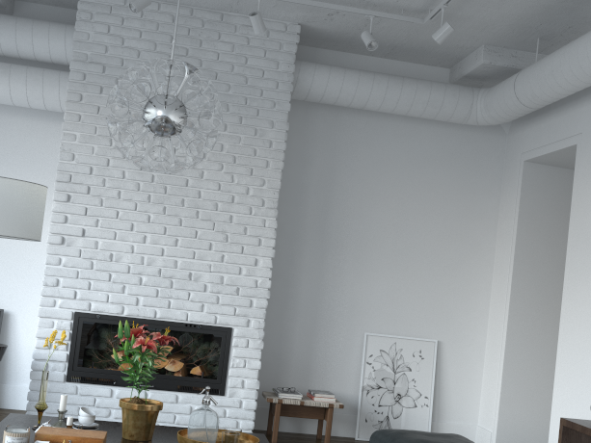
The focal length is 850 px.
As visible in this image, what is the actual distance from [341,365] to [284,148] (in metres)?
1.91

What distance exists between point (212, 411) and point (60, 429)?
2.32 feet

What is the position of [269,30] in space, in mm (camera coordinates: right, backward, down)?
(-198, -6606, -1466)

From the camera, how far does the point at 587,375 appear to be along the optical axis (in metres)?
5.50

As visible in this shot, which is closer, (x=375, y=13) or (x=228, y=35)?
(x=375, y=13)

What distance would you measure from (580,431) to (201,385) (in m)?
2.85

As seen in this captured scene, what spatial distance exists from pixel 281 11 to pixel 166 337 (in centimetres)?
318

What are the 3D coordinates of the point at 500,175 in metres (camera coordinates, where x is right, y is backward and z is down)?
(1.79, -7.42, -0.40)

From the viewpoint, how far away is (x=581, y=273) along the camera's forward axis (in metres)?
5.76

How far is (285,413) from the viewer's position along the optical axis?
21.8 ft

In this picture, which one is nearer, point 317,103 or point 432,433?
point 432,433

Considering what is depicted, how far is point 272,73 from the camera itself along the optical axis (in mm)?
6573

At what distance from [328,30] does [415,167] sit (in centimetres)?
141

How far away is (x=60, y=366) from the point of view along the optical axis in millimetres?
6227

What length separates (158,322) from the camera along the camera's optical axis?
250 inches

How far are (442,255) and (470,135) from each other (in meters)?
1.08

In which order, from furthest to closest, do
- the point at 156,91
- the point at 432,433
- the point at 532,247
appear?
the point at 532,247 > the point at 432,433 > the point at 156,91

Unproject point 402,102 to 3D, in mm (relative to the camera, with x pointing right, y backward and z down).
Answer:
(858, -6854, -952)

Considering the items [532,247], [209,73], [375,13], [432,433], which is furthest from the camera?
[532,247]

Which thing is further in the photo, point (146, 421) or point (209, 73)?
point (209, 73)

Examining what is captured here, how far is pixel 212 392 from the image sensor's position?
21.0 ft

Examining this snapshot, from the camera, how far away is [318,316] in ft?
23.4

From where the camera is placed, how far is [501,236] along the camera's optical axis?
7280 millimetres
